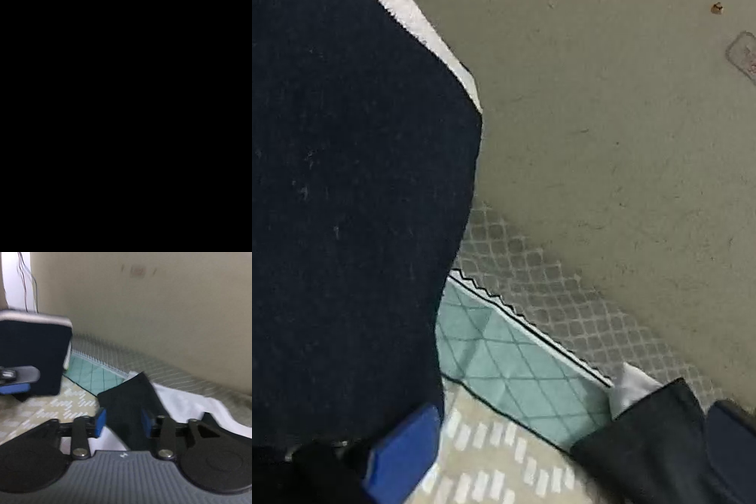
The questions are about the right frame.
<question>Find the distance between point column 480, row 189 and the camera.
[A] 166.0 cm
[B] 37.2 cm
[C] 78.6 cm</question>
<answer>[B] 37.2 cm</answer>
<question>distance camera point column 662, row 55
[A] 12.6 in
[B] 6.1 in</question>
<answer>[A] 12.6 in</answer>
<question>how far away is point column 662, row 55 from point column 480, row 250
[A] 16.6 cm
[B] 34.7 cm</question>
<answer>[A] 16.6 cm</answer>
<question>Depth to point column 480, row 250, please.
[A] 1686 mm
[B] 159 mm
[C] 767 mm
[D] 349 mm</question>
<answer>[D] 349 mm</answer>
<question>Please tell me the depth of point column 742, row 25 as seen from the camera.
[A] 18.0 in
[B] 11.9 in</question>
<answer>[B] 11.9 in</answer>
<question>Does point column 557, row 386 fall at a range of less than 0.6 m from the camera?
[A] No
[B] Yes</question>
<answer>[B] Yes</answer>
